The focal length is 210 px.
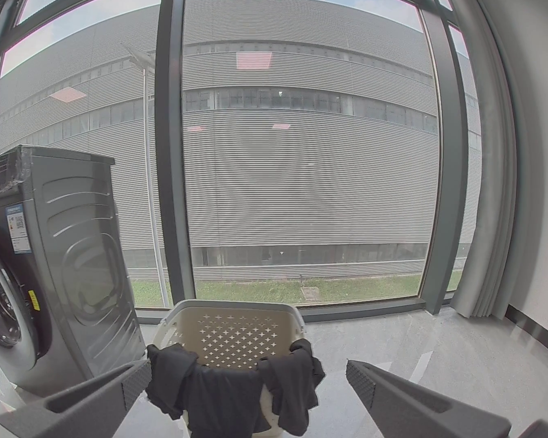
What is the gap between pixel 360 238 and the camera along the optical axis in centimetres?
110.1

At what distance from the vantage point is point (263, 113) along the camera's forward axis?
36.72 inches

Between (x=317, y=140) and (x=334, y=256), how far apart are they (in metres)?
0.584

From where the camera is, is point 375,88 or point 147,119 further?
point 375,88

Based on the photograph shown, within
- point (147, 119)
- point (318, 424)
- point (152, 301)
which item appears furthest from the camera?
point (152, 301)

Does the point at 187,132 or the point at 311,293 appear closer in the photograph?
the point at 187,132

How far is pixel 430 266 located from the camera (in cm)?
116.5

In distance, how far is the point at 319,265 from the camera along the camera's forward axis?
1.089 m

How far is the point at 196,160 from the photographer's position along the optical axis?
36.32 inches

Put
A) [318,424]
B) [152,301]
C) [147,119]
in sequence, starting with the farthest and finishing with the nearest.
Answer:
[152,301]
[147,119]
[318,424]

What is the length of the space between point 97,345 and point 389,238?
4.562 feet

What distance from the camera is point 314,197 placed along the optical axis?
1.030m

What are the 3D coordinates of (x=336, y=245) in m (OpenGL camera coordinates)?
(0.328, -0.131, -1.087)

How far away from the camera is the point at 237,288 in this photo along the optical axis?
1041 mm

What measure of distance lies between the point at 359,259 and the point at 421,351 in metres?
0.569

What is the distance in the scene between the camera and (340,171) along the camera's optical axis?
1029 mm

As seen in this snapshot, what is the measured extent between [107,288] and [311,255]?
2.985 feet

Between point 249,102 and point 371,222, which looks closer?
point 249,102

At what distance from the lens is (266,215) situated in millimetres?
1007

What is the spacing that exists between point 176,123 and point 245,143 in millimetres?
311

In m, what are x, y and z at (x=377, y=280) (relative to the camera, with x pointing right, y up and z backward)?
(0.615, -0.340, -1.162)

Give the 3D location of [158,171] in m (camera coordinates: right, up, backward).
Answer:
(-0.448, 0.201, -0.763)

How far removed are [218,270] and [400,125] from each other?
4.021 ft
